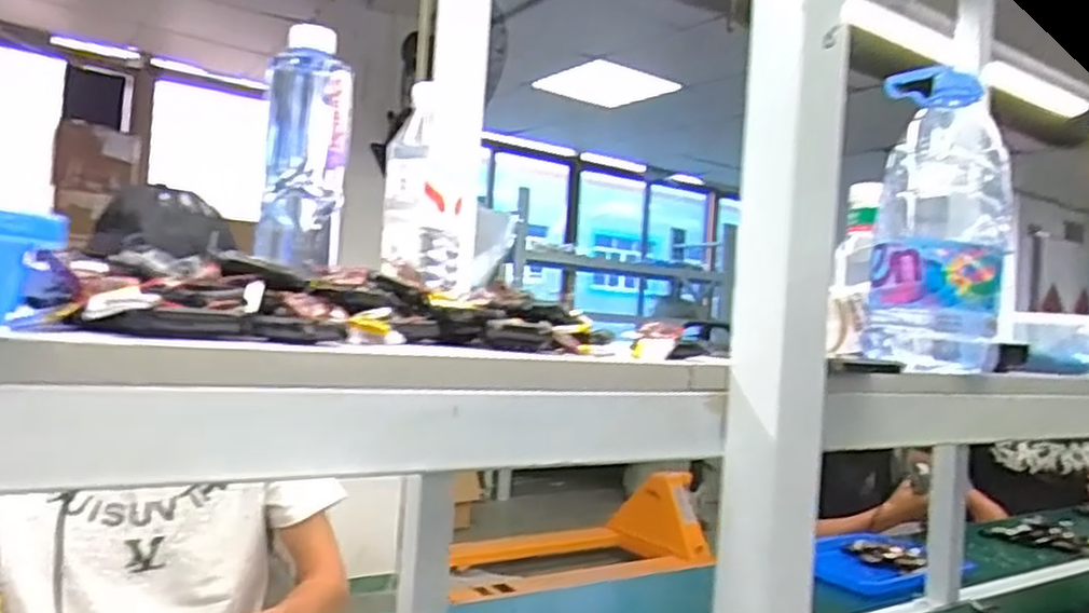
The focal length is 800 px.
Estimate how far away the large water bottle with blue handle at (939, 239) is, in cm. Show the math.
Edges: (950, 66), (923, 371)
Physical span ≈ 24.6 cm
Span in pixels = √((950 − 923)² + (371 − 66)²) = 306 px
Distance = focal length × physical span ÷ span in pixels = 800 × 24.6 ÷ 306 = 64.3 cm
